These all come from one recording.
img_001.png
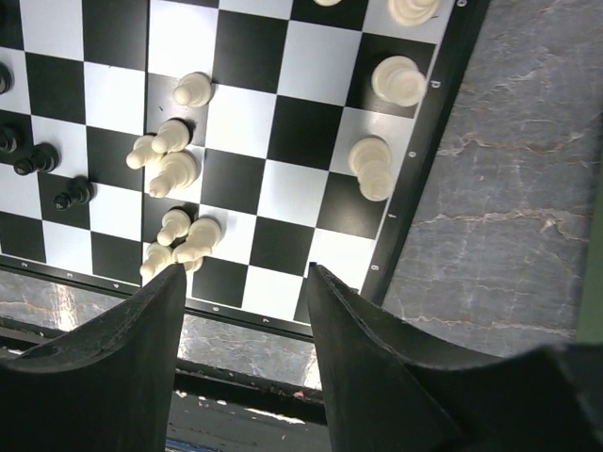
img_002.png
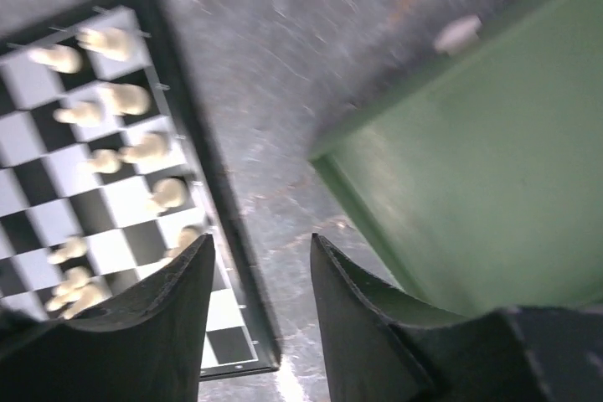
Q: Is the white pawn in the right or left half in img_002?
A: left
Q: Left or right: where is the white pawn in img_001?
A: right
